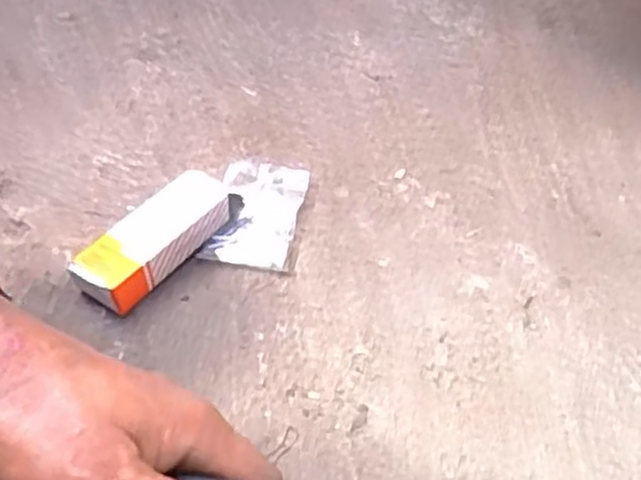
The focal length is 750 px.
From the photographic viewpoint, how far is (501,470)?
50.5 cm

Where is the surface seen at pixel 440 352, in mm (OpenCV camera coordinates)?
(93, 88, 576)

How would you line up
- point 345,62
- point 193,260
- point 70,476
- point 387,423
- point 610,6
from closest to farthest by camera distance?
point 70,476
point 387,423
point 193,260
point 345,62
point 610,6

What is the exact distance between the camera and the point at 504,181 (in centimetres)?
71.2

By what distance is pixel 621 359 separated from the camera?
568 mm

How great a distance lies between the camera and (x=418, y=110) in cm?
79.6

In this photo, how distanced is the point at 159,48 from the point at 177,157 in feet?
0.654

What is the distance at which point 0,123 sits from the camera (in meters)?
0.755

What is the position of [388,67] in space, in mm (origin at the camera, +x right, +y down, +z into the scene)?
(78, -197, 847)

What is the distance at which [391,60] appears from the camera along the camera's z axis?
86.5 centimetres

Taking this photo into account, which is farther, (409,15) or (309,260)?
(409,15)

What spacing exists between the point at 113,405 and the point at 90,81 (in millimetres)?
616

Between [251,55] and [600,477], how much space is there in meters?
0.582

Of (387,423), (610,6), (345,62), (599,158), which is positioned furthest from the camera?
(610,6)

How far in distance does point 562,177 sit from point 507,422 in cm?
28.9

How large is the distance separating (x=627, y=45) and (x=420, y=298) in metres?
0.497

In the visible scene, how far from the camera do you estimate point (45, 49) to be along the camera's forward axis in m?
0.859

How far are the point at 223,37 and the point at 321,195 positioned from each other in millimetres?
296

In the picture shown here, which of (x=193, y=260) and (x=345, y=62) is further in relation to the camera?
(x=345, y=62)

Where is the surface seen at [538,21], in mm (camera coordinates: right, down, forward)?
(274, -276, 919)

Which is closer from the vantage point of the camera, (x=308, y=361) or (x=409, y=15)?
(x=308, y=361)

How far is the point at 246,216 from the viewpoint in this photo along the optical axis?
0.661 m

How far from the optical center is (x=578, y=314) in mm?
602
